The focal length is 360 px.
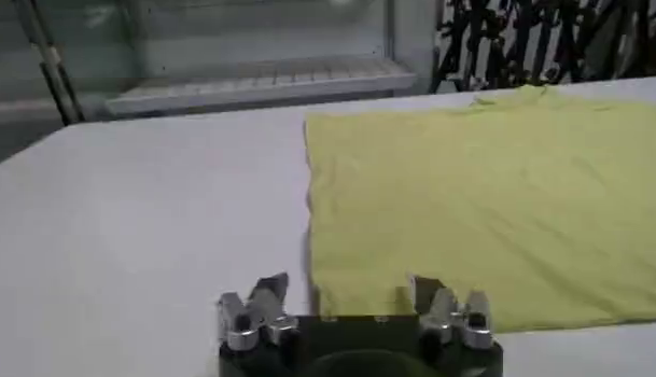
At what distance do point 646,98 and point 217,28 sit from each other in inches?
48.36

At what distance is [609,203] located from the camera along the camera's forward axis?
11.86 inches

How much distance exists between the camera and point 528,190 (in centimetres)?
32.9

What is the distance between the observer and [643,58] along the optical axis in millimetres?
1198

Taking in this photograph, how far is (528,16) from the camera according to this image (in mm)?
1117

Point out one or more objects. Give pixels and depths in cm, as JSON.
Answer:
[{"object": "T-shirt", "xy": [488, 186], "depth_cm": 33.8}]

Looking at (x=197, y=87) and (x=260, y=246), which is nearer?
(x=260, y=246)

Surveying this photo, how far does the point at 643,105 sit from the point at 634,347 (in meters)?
0.50

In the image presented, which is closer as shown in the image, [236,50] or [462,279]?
[462,279]

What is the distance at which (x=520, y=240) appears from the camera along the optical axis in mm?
265

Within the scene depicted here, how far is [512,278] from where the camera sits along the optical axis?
23.2 centimetres

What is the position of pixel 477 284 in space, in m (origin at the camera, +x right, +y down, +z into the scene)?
(0.097, 0.063, 0.229)

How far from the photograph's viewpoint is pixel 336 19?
1.31m

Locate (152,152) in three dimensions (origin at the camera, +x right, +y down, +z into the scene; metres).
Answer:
(-0.231, -0.047, 0.467)

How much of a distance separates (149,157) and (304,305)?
334 millimetres

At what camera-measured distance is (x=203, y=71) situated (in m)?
1.27

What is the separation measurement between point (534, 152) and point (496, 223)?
16.5cm

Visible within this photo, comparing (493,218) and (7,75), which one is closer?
(493,218)
